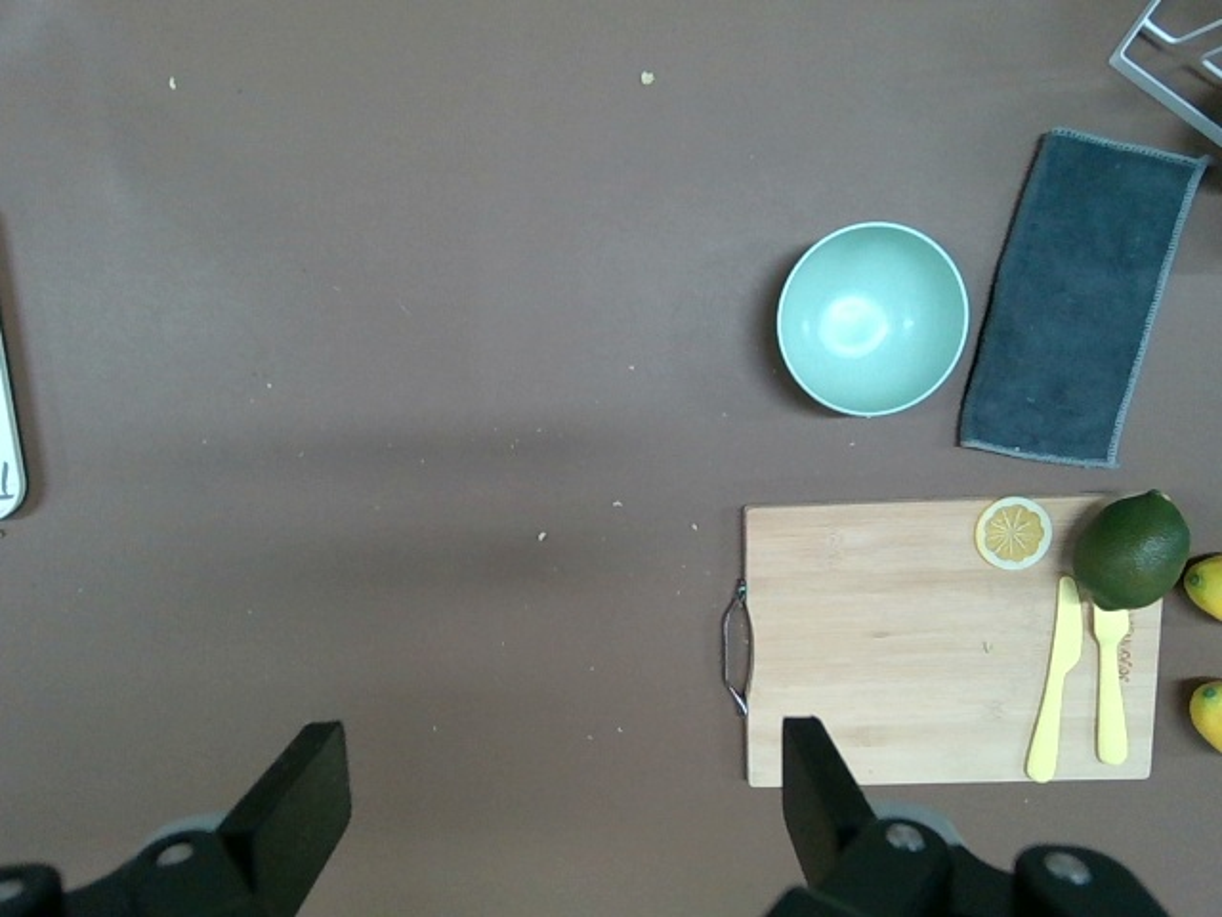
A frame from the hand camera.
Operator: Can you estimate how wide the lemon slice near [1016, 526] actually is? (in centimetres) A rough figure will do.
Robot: 6
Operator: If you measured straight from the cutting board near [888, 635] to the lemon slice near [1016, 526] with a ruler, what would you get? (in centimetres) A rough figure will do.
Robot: 13
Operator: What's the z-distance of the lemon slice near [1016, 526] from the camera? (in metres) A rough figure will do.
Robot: 0.57
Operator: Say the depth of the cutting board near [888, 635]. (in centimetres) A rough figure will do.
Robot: 59
